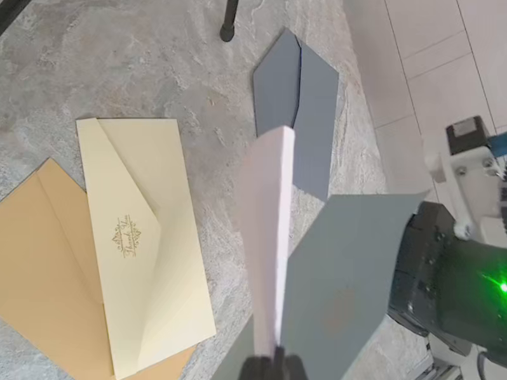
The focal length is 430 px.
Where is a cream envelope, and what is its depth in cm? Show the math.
Location: (147, 244)
Edges: (96, 249), (197, 234)
Size in the image = sqrt((197 - 96)^2 + (249 - 234)^2) = 102 px
True size: about 10.1 cm
Distance from the camera = focal length * true size / size in the image = 430 * 10.1 / 102 = 42.6 cm
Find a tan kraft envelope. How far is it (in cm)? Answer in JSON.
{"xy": [24, 262], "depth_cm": 34.2}
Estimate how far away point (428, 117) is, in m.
0.754
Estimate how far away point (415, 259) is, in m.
0.262
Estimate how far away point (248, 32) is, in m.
0.586
